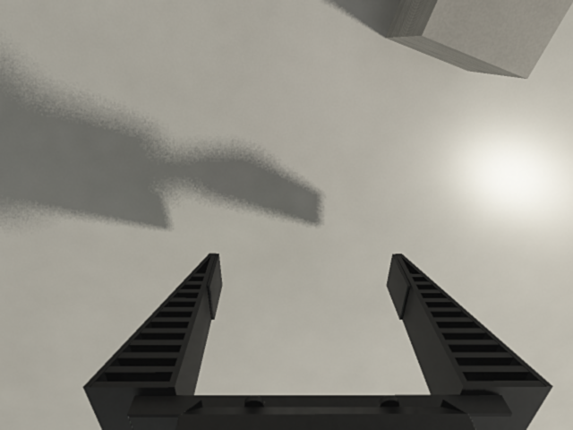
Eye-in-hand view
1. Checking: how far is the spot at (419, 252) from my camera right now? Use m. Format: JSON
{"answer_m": 0.193}
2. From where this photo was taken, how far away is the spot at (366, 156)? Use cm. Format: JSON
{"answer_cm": 16.7}
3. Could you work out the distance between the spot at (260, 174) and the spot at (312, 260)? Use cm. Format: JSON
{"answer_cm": 5.8}
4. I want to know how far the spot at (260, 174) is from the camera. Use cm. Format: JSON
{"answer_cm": 16.9}
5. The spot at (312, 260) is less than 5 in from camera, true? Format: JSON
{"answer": false}
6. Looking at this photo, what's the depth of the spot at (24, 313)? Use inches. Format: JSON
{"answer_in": 7.9}
